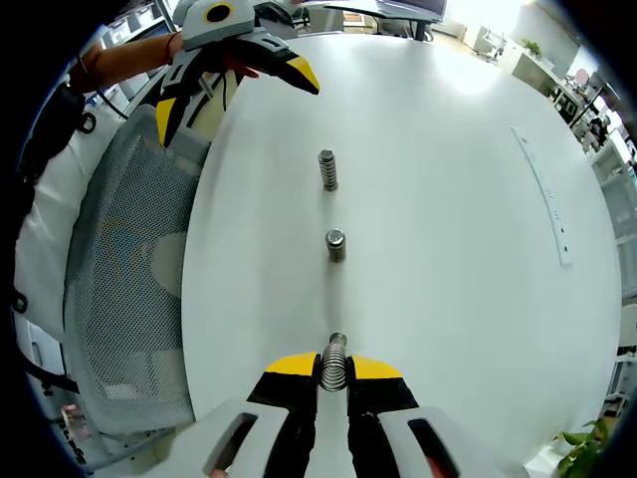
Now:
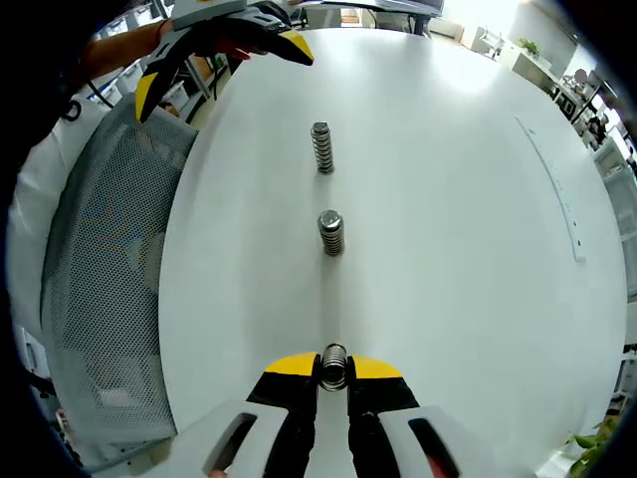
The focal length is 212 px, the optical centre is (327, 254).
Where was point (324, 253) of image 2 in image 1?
[330, 260]
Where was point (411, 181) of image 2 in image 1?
[408, 195]
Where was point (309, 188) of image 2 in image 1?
[315, 203]
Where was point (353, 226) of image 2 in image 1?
[356, 236]
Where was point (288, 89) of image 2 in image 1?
[294, 102]
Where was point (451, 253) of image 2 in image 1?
[442, 261]
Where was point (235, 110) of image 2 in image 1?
[244, 122]
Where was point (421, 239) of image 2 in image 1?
[415, 248]
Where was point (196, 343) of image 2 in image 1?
[216, 339]
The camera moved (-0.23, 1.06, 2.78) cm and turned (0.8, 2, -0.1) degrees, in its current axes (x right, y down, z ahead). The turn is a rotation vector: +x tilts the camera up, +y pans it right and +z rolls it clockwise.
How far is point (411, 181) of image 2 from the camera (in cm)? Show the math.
In image 1: (408, 195)
Lens distortion: too large to triangulate
Depth ≈ 18.7 cm
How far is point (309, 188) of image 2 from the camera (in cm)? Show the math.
In image 1: (315, 203)
Lens distortion: small
Without the rotation = (315, 203) rotated by (-0.8, -2, 0.1) degrees = (308, 206)
Parallax in y = 206 - 188 = 18 px
Pixels from centre = 206 - 254 = -48 px
Depth = (focal length · move down - pixels from centre · move ahead) / parallax = (212 · 1.06 - (-48) · 2.78) / 18 = (224.72 - (-133.44)) / 18 = 358.16 / 18 = 19.9 cm
